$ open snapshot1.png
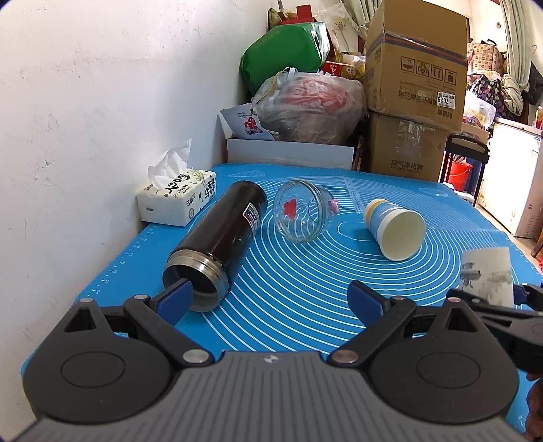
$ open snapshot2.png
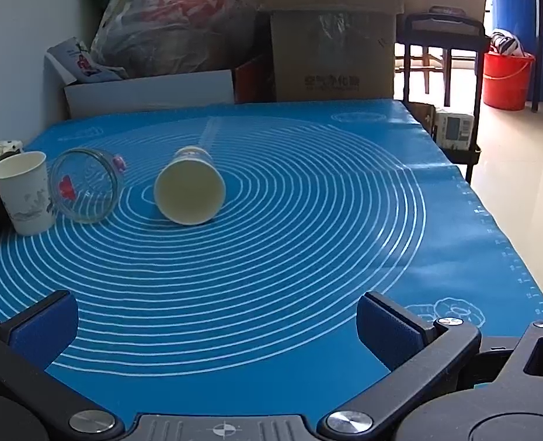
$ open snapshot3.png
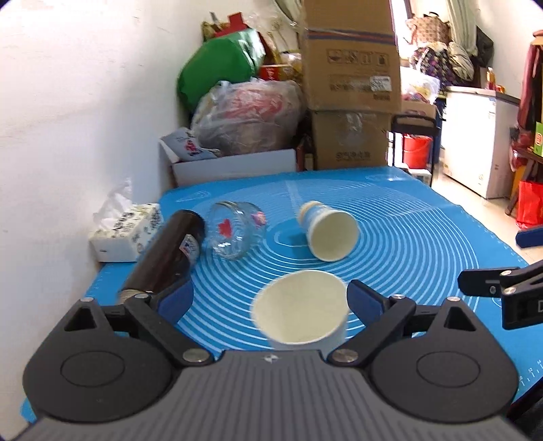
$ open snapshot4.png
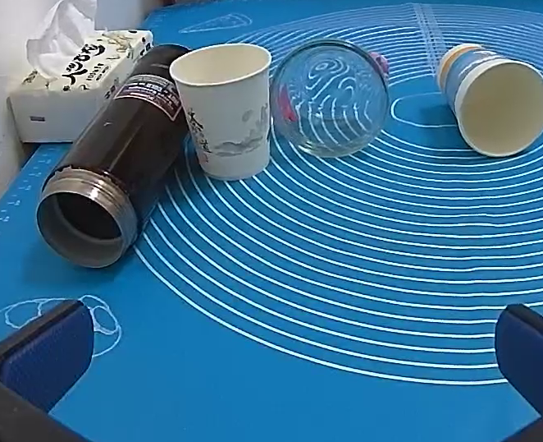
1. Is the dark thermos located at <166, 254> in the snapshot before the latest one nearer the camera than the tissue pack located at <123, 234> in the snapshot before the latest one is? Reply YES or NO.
YES.
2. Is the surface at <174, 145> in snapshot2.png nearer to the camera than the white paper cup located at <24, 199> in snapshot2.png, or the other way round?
The white paper cup located at <24, 199> in snapshot2.png.
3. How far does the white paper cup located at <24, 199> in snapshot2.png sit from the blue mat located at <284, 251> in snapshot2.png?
About 265 millimetres.
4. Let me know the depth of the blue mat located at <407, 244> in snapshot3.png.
About 326 millimetres.
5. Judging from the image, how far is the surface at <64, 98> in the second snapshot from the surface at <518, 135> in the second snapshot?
About 1829 millimetres.
